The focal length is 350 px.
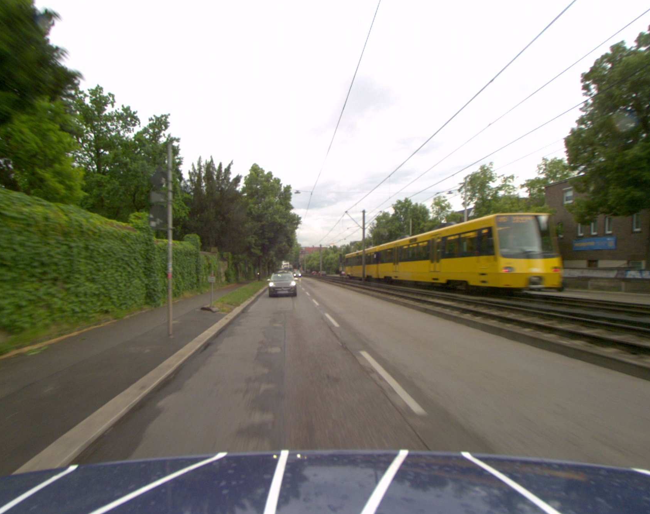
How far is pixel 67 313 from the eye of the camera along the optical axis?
7.58 metres

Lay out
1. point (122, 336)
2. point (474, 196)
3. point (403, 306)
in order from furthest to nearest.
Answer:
point (474, 196), point (403, 306), point (122, 336)

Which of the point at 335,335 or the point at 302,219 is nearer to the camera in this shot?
the point at 335,335

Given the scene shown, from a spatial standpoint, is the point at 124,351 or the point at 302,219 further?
the point at 302,219

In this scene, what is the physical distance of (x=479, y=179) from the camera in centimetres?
4719

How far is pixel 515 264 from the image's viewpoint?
45.9 ft

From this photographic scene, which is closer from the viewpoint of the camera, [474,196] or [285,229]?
[285,229]

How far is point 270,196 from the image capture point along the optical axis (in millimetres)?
39019

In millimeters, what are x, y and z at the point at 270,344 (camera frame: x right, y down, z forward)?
(-1316, 2014, 7893)

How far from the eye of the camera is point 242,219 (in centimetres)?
3311

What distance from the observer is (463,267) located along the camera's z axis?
17.7 meters

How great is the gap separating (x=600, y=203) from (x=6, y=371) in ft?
105

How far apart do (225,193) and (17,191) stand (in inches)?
665

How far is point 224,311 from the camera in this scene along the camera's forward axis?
1291 cm

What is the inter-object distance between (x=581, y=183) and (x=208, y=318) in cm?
2801

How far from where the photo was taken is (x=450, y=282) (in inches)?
756

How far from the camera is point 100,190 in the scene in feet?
82.9

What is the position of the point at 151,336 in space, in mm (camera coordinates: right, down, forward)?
(-4295, 1933, 8082)

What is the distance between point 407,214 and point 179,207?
56.8 meters

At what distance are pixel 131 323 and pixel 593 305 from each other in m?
15.2

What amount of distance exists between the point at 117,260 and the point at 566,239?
16.3 metres

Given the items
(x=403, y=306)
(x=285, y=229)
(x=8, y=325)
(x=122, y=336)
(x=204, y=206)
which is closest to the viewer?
(x=8, y=325)

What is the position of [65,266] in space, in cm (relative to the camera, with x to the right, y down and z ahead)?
(-606, 22, 751)
